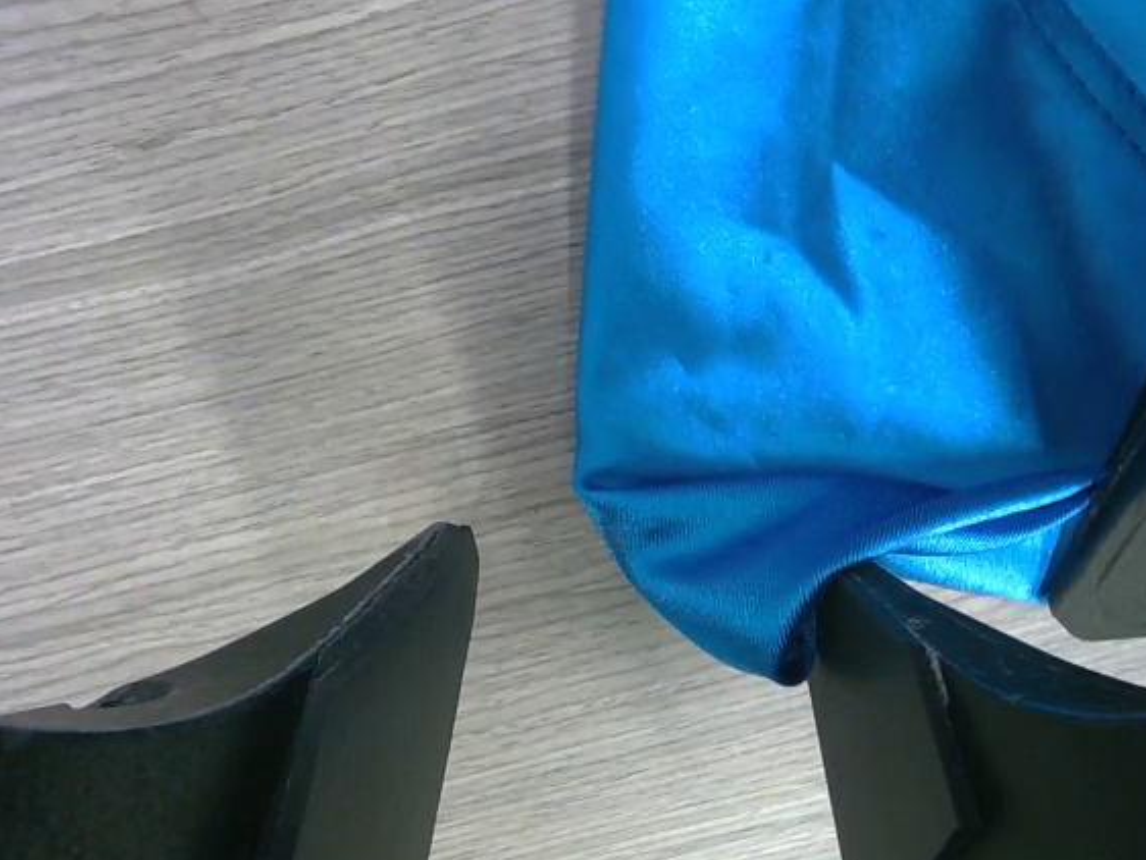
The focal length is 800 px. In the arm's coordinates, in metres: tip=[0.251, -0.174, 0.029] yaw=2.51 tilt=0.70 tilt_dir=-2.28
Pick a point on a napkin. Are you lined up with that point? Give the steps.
Napkin: at (853, 270)
Spot straight below the gripper: (631, 552)
Offset right in the picture: about 0.042 m
Offset up in the picture: about 0.052 m
Picture right, in the arm's axes = (cos(yaw), sin(yaw)) = (cos(2.51), sin(2.51)) = (-0.807, 0.590)
Picture up, in the arm's axes = (-sin(yaw), cos(yaw)) = (-0.590, -0.807)
Move = offset right * picture right + offset up * picture up = 0.042 * (-0.807, 0.590) + 0.052 * (-0.590, -0.807) = (-0.065, -0.017) m
New position = tip + move = (0.251, -0.174) + (-0.065, -0.017) = (0.186, -0.191) m
Length of the move = sqrt((-0.065)^2 + (-0.017)^2) = 0.067 m
Lined up (within 0.02 m)? 0.067 >= 0.02, so no
